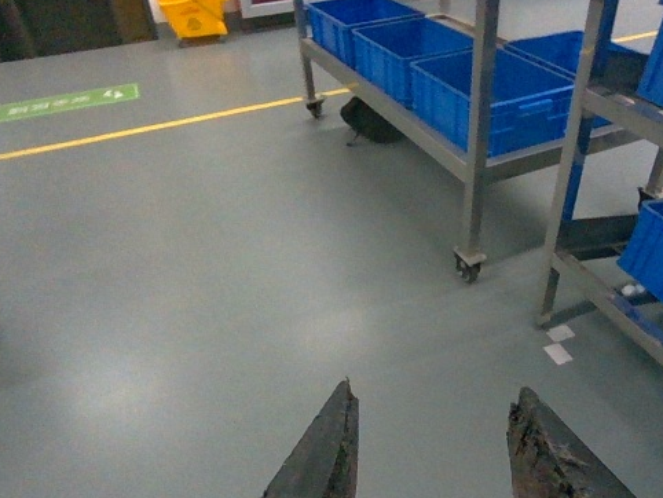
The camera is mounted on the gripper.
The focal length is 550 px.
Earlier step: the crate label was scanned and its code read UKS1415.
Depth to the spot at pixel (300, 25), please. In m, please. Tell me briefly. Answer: Roughly 2.60 m.
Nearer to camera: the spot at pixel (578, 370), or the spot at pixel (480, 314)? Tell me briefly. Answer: Looks like the spot at pixel (578, 370).
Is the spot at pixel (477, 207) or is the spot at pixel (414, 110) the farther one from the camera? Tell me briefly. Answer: The spot at pixel (414, 110) is further away.
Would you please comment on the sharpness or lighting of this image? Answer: The image is slightly soft, with indoor light reflecting off the floor.
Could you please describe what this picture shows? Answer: It shows an indoor work area with a smooth grey floor, metal racks on wheels holding blue plastic crates, a yellow floor line, a green floor marking and a yellow object in the background, with two dark gripper fingers at the bottom edge.
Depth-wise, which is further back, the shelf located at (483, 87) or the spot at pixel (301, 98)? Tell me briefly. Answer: Looks like the spot at pixel (301, 98).
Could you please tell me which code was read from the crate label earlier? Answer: UKS1415
